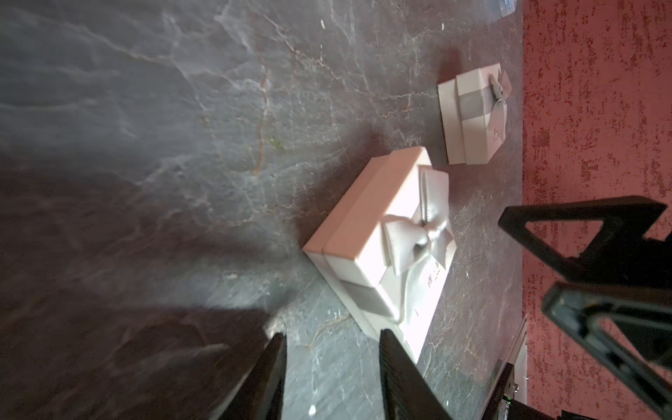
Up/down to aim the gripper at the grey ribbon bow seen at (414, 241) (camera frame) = up
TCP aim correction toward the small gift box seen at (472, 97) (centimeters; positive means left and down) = -11.9, -7.6
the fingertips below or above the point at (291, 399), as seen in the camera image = above
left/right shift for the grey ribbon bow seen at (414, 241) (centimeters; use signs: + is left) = -3.5
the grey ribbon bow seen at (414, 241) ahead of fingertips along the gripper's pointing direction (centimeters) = 2.3
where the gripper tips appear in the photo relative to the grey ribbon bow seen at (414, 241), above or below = below
